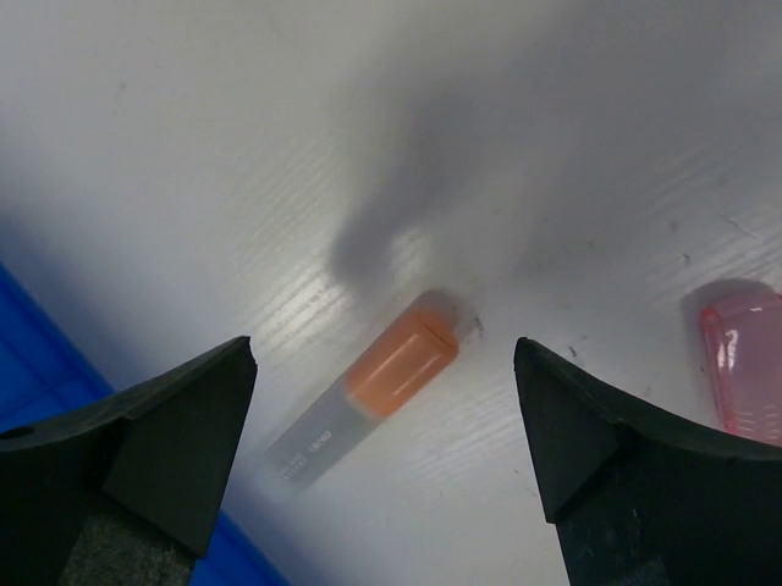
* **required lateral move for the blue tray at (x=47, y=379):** Left.
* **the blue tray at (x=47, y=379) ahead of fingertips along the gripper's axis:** 18 millimetres.
